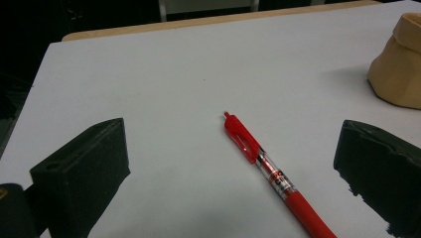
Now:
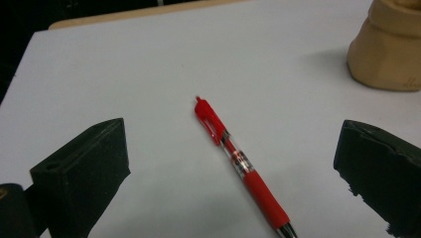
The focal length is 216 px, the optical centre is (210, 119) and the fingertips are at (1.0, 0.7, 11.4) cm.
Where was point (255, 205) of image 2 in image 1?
[294, 221]
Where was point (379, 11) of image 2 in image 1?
[407, 31]
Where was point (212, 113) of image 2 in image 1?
[245, 130]
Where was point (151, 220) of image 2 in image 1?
out of view
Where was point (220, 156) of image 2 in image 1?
[256, 174]
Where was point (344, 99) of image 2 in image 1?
[371, 117]
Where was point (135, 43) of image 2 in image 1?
[153, 56]
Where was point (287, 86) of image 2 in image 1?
[312, 103]
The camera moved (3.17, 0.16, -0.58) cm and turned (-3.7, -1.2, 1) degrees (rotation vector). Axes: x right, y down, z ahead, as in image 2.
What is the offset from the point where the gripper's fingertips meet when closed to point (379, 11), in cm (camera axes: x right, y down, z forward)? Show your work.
In image 1: (407, 31)
Lens distortion: small
Without the rotation = (407, 31) rotated by (3.7, 1.2, -1) degrees = (420, 9)
Disparity in x = 420 - 379 = 41 px
Pixels from centre = 420 - 210 = 210 px
Depth = (focal length · move right - pixels from centre · move ahead) / disparity = (216 · 3.17 - 210 · (-0.58)) / 41 = (684.72 - (-121.8)) / 41 = 806.52 / 41 = 19.7 cm
Right of the camera ≈ 15.6 cm
Down from the camera ≈ -9.9 cm
Offset = (right, down, depth) - fingertips = (15.6, -9.9, 19.7) - (1.0, 0.7, 11.4) = (14.6, -10.6, 8.3) cm
Is that point where the fingertips would close? no
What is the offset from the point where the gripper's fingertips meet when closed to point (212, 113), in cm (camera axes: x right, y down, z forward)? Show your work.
In image 1: (245, 130)
Lens distortion: small
Without the rotation = (245, 130) rotated by (3.7, 1.2, -1) degrees = (250, 115)
Disparity in x = 250 - 212 = 38 px
Pixels from centre = 250 - 210 = 40 px
Depth = (focal length · move right - pixels from centre · move ahead) / disparity = (216 · 3.17 - 40 · (-0.58)) / 38 = (684.72 - (-23.2)) / 38 = 707.92 / 38 = 18.6 cm
Right of the camera = (x - centre x) · depth / focal length = (212 - 210) · 18.6 / 216 = 0.2 cm
Down from the camera = (y - centre y) · depth / focal length = (113 - 119) · 18.6 / 216 = -0.5 cm
Offset = (right, down, depth) - fingertips = (0.2, -0.5, 18.6) - (1.0, 0.7, 11.4) = (-0.8, -1.2, 7.2) cm
Is that point where the fingertips would close? no
